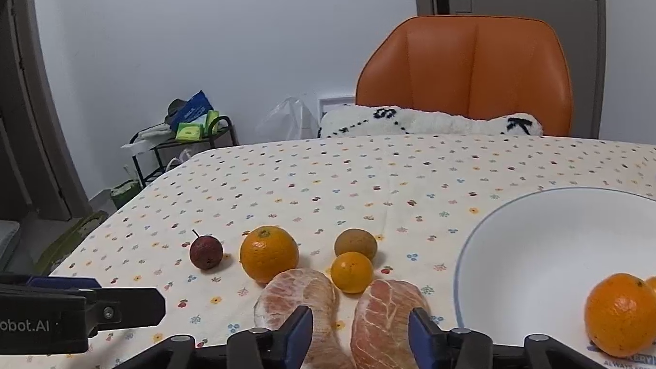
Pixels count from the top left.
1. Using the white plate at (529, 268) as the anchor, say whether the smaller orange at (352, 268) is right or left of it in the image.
left
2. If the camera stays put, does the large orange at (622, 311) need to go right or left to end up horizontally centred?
left
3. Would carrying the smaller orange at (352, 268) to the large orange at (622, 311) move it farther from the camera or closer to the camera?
closer
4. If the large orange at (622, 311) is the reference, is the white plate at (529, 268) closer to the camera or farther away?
farther
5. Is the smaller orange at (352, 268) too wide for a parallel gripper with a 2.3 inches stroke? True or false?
False.
